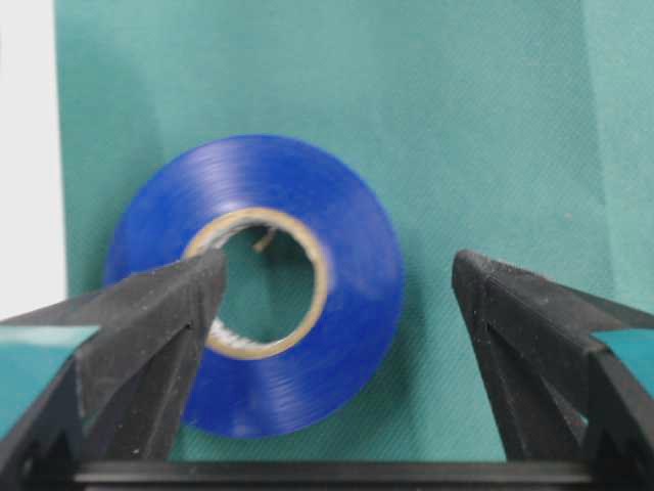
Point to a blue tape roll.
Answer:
(306, 348)
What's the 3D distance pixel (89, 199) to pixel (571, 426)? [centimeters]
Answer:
13.5
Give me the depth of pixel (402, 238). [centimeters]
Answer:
17.7
